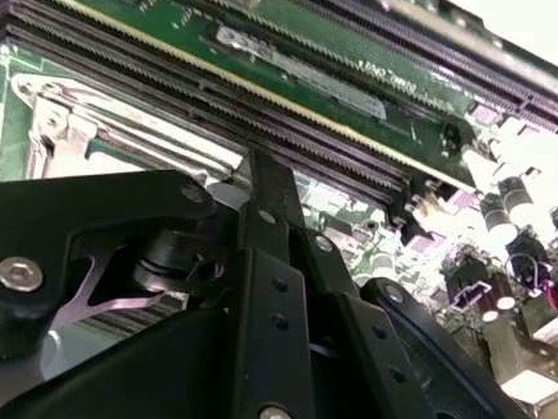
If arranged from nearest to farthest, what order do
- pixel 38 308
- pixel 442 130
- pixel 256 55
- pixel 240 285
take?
pixel 38 308 < pixel 240 285 < pixel 256 55 < pixel 442 130

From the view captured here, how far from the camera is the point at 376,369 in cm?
8.2

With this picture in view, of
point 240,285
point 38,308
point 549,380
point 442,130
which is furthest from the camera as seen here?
point 549,380

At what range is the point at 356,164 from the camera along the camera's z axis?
0.530 ft

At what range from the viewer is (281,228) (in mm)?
122

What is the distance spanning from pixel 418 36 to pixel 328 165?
4.9 centimetres

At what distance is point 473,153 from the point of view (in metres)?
0.140

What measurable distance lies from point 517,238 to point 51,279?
0.514 feet

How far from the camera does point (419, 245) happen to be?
16.2cm

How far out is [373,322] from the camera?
0.314ft

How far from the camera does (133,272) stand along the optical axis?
0.353 ft

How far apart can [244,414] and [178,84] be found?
0.112 m

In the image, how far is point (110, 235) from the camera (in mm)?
90

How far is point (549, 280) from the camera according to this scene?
0.545 ft

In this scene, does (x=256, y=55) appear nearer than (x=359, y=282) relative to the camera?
Yes

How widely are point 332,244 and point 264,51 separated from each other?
52 millimetres

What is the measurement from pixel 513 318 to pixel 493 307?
0.018 meters

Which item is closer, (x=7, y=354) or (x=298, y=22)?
(x=7, y=354)

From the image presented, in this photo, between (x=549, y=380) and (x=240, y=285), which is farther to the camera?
(x=549, y=380)

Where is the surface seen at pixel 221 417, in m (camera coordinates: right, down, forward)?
(-0.007, 0.026, 0.063)

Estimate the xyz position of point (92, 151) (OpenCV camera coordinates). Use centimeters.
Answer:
(-6.3, -2.0, 16.5)

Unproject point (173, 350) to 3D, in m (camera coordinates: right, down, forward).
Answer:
(-0.016, 0.021, 0.074)

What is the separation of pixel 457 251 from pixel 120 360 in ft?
0.477
